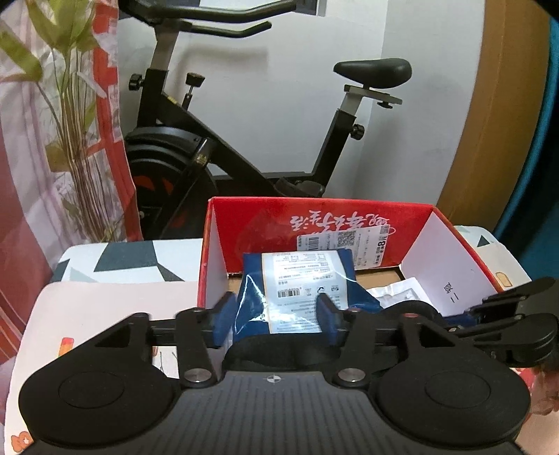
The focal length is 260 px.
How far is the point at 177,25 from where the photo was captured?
0.487 metres

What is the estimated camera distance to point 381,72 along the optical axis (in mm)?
595

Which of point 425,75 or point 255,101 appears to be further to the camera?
point 255,101

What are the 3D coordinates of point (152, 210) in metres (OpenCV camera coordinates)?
(-0.410, -0.087, 0.808)

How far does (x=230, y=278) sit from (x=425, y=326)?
29.2cm

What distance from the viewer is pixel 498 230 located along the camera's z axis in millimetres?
689

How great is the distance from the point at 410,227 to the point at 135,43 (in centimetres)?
103.3

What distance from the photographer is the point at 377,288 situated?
32.9 centimetres

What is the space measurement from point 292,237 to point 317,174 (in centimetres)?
58.7

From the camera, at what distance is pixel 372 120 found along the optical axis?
1010 millimetres

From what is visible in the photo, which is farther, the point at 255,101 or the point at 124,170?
the point at 255,101

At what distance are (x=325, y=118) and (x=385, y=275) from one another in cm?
83.6

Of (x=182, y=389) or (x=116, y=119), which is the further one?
(x=116, y=119)

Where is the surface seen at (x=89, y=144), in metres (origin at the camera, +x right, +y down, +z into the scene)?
(-0.377, -0.186, 0.410)

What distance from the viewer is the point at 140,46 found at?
666 mm

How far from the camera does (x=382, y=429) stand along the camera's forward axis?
40 millimetres

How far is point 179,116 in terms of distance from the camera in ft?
2.175

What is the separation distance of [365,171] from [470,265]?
93.8 centimetres

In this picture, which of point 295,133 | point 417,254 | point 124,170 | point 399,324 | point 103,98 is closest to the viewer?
point 399,324

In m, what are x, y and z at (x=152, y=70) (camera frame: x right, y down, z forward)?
(-0.337, -0.457, 0.558)

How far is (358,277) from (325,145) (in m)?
0.557

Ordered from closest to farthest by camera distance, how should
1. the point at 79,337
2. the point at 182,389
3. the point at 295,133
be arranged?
the point at 182,389 → the point at 79,337 → the point at 295,133

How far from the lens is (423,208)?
0.324m
